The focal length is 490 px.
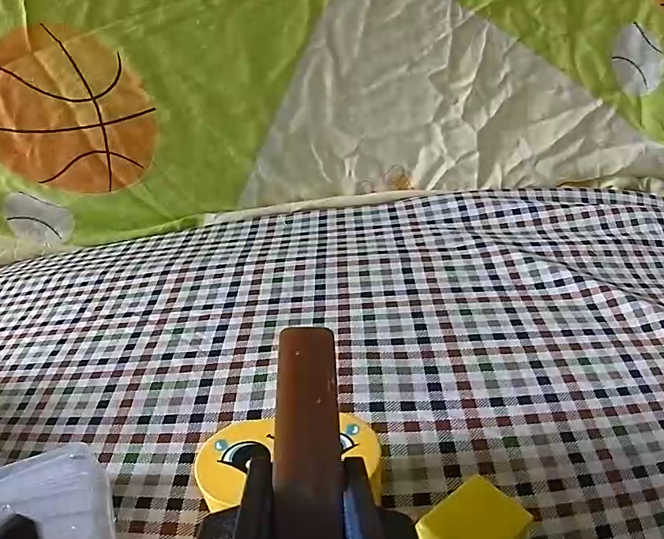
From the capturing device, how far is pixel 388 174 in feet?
1.322

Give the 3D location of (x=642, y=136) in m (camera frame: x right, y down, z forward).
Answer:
(0.284, -0.134, 0.370)

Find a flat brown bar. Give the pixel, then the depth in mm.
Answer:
[307, 436], 111 mm

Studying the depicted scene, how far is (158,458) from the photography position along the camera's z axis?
0.189m

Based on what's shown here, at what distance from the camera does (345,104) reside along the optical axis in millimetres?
364

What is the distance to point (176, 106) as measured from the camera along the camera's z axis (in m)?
0.344

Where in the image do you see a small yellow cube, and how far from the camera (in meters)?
[474, 522], 0.123 meters

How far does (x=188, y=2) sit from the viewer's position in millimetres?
303

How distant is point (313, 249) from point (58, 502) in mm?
240

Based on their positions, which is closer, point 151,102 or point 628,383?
point 628,383

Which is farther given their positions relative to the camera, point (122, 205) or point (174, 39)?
point (122, 205)

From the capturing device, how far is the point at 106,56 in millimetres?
311

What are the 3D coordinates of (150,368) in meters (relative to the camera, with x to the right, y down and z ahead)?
(-0.098, 0.052, 0.245)

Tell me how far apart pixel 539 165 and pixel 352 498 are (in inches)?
14.57

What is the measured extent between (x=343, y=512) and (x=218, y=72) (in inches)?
12.78

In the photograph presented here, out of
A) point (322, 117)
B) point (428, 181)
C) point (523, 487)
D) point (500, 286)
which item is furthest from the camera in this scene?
point (428, 181)

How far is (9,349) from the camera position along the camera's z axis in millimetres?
273

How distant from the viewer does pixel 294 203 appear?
410 mm

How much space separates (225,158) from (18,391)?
233mm
